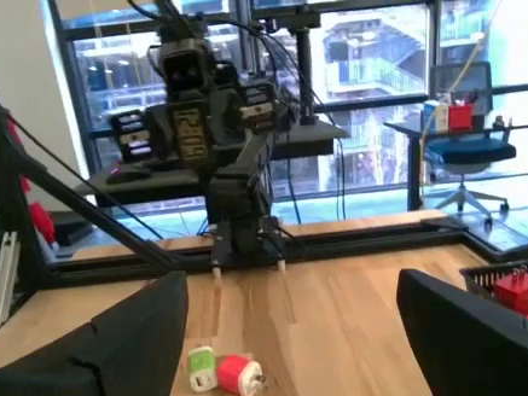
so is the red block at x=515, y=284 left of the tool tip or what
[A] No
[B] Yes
A
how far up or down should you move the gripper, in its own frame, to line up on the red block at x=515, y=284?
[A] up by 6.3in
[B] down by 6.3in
B
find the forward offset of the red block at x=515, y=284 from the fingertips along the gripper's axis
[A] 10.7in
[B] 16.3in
A
